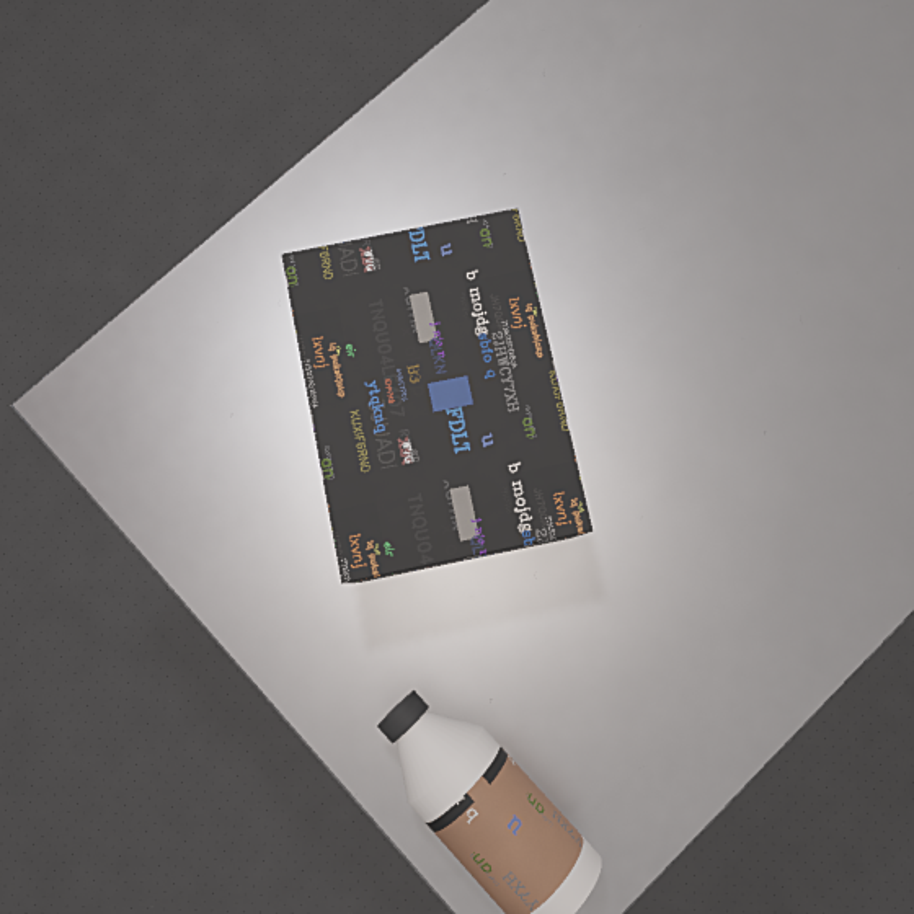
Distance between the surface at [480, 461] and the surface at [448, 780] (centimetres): 17.7 cm
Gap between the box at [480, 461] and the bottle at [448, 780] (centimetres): 6.9 cm
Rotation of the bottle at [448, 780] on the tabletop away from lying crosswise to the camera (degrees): 47°
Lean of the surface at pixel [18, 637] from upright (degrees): 90°
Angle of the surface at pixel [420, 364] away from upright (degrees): 90°
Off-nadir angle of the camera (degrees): 9°
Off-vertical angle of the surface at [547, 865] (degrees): 73°
